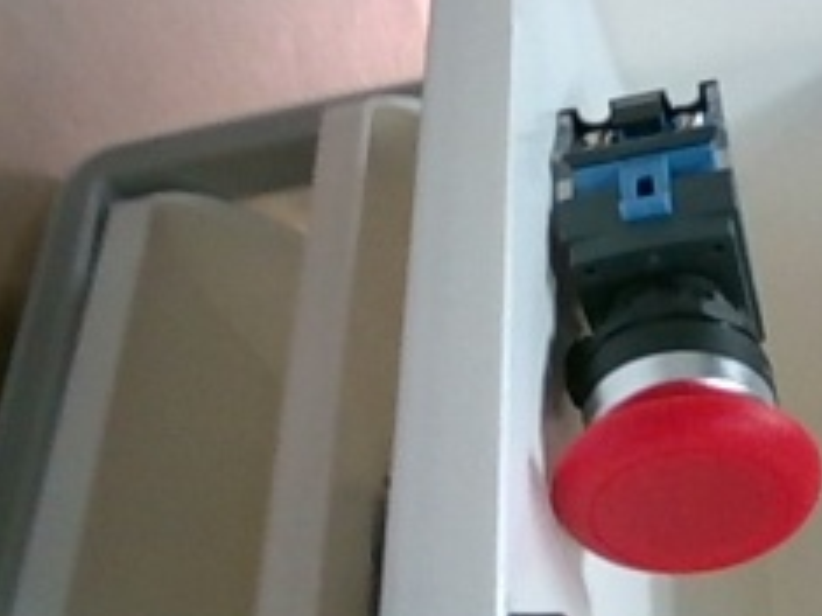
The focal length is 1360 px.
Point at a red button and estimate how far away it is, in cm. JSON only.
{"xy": [697, 477], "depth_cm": 19.9}
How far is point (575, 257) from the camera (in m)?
0.220
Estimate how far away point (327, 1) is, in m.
0.567
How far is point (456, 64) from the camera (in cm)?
19.4
